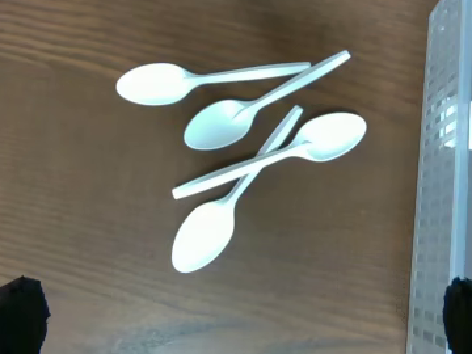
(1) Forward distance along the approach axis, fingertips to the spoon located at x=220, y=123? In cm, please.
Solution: 25.8 centimeters
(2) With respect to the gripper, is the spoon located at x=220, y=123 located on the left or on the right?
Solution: left
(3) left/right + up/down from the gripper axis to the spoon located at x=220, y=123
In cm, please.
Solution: 1.5 centimeters to the left / 6.4 centimeters down
